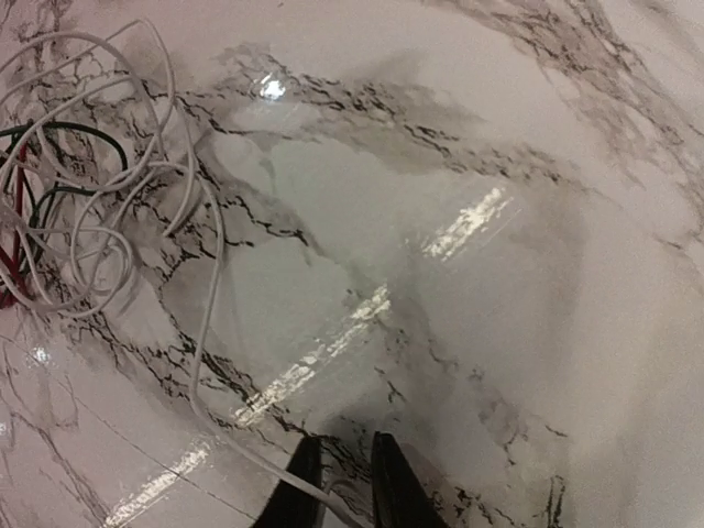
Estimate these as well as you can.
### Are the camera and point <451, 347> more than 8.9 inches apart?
Nope

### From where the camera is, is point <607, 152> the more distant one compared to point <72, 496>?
Nope

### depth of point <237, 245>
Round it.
The picture puts point <237, 245> at a depth of 4 inches.

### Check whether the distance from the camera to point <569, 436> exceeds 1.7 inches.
Yep

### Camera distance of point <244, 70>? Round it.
The distance from the camera to point <244, 70> is 5 inches.

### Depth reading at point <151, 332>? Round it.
From the viewpoint of this photo, point <151, 332> is 5 inches away.

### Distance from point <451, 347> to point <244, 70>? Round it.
The segment joining point <244, 70> and point <451, 347> has a length of 4 inches.

